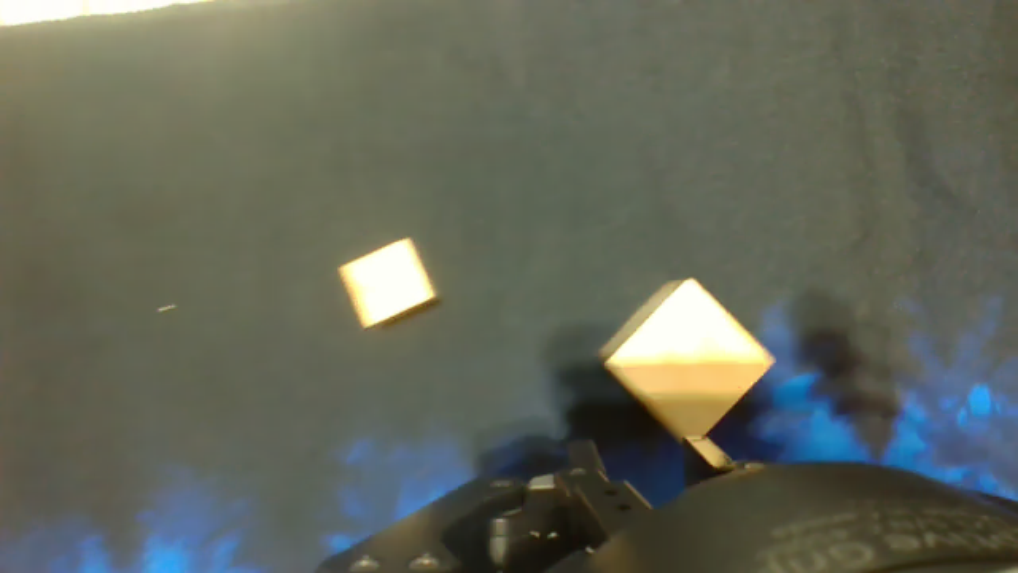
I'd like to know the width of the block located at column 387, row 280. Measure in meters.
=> 0.035
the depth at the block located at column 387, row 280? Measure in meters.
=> 0.321
